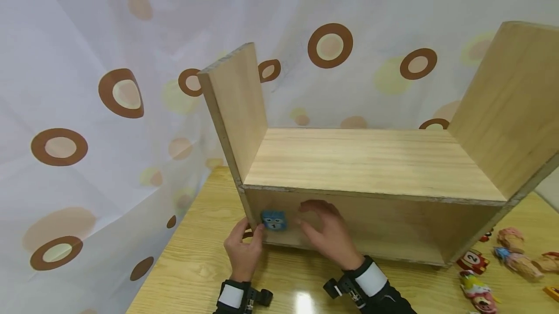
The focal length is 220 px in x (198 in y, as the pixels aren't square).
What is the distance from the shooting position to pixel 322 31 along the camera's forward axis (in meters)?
0.480

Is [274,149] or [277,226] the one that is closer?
[274,149]

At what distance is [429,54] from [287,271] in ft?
2.057

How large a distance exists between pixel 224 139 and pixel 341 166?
201 mm

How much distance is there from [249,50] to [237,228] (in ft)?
1.256

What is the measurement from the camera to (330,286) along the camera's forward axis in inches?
14.87

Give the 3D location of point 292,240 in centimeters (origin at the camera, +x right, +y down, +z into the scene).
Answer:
(4.1, 20.6, 48.6)

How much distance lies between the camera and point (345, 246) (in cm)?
35.3

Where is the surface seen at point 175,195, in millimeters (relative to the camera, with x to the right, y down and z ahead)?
(-307, 129, 669)

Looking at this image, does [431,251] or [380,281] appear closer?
[380,281]

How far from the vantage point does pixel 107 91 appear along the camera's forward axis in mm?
400

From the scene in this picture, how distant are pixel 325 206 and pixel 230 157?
208 millimetres

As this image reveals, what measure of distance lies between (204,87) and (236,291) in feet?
1.303

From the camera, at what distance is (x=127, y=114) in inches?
16.75

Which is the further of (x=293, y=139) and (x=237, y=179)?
(x=293, y=139)

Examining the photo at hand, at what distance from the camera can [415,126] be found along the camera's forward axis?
59.8 centimetres

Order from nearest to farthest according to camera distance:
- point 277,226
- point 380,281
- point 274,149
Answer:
1. point 380,281
2. point 274,149
3. point 277,226

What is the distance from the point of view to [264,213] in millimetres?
483

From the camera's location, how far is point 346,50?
1.634 ft

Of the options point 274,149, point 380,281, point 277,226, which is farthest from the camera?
point 277,226

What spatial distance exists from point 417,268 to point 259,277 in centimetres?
34.3

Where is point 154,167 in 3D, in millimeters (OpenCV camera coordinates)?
(-292, 26, 528)

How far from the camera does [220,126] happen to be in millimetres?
289
